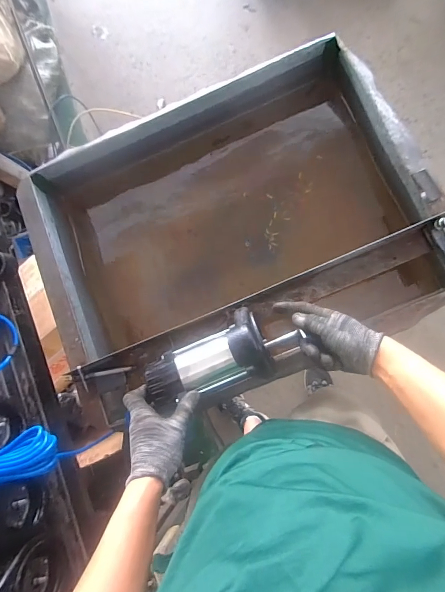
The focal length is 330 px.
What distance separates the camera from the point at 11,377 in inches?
27.29

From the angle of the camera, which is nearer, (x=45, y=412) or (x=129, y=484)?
(x=129, y=484)

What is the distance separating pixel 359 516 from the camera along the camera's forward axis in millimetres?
271

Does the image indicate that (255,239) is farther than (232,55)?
No

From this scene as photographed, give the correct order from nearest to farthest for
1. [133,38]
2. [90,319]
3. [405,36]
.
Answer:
[90,319] → [405,36] → [133,38]

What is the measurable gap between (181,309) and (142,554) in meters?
0.522

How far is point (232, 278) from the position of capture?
0.829 metres

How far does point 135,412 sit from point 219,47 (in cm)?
164.4

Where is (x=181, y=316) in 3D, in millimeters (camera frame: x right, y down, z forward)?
(-97, 52, 833)

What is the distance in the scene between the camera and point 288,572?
9.39 inches

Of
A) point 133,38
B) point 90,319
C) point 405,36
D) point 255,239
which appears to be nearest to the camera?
point 90,319

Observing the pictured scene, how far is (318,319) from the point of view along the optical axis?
49.0cm

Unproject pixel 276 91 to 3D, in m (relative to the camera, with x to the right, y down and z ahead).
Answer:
(0.122, -0.445, 0.726)

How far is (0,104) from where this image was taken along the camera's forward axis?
143.8cm

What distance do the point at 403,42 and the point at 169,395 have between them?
1705 millimetres

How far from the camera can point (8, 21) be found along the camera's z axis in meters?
1.427

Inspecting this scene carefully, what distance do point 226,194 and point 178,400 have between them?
0.515m

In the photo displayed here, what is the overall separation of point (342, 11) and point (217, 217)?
1.298 m

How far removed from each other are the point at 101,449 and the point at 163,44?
173.7 centimetres

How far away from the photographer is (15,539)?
58.0 centimetres

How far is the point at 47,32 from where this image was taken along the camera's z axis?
5.310 ft

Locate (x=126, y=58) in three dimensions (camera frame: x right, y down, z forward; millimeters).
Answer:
(-423, -1070, 1554)

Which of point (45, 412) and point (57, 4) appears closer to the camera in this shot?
point (45, 412)
